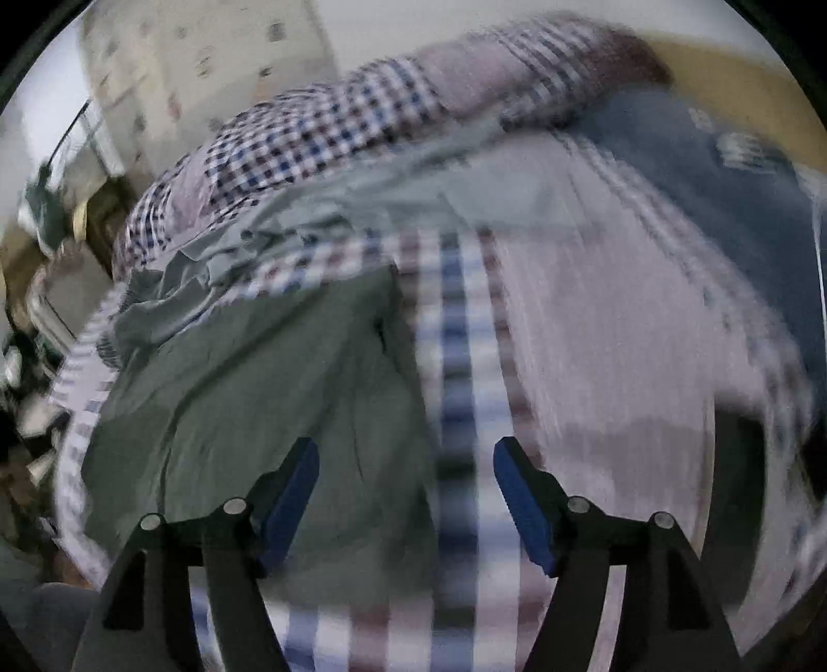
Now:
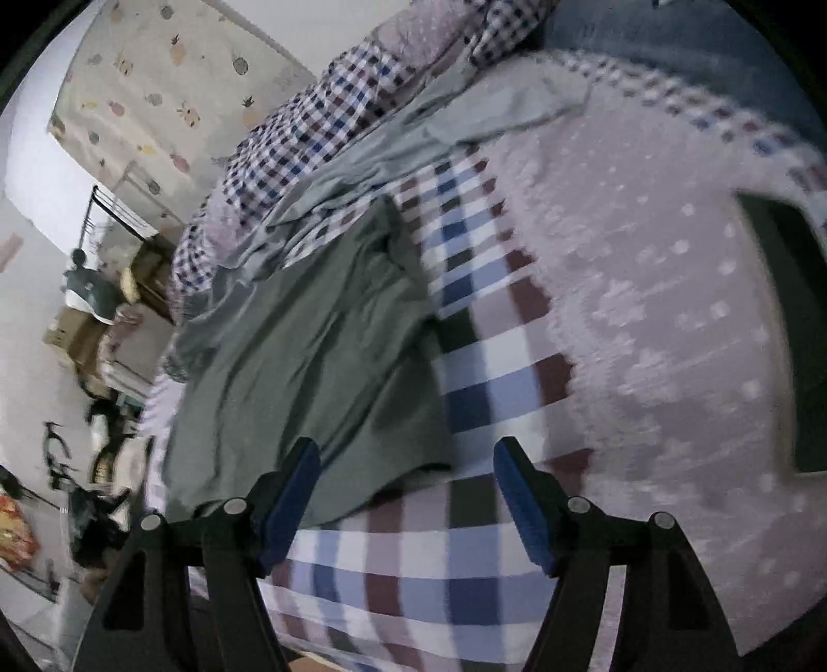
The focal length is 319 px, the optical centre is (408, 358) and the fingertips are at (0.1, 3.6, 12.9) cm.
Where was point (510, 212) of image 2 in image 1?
[516, 337]
